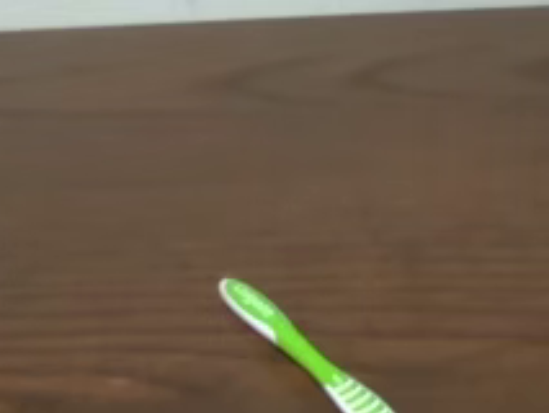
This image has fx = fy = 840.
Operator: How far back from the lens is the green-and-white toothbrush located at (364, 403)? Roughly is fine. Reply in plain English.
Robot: Measured from the camera, the green-and-white toothbrush located at (364, 403) is 12 inches away.
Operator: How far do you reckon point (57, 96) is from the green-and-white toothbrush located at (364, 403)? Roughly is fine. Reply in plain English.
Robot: In the real scene, point (57, 96) and the green-and-white toothbrush located at (364, 403) are separated by 12 inches, point to point.
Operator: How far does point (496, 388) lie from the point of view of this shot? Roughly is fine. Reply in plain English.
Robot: Measured from the camera, point (496, 388) is 12 inches away.
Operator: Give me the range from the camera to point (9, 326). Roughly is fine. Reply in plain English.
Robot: The distance between the lens and point (9, 326) is 14 inches.
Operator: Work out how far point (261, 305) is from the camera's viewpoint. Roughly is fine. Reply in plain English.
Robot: Point (261, 305) lies at roughly 14 inches from the camera.
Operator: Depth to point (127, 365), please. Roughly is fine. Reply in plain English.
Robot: The estimated depth of point (127, 365) from the camera is 13 inches.
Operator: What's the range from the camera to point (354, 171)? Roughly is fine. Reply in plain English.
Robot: The range from the camera to point (354, 171) is 17 inches.
